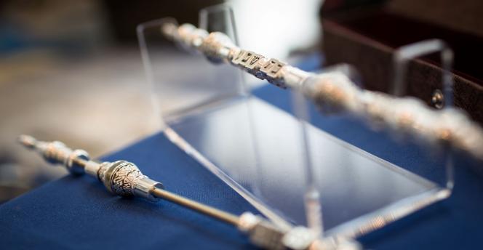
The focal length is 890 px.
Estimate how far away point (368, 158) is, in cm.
41.6
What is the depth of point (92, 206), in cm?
42.4
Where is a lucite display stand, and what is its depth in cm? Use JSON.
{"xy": [279, 144], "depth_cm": 44.5}
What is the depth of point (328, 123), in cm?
47.4
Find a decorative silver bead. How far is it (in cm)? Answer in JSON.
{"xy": [127, 180], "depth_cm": 41.5}
